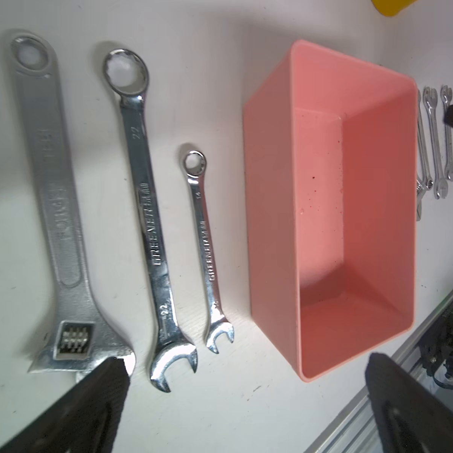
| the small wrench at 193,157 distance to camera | 0.221 m |
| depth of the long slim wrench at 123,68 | 0.190 m |
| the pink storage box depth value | 0.294 m |
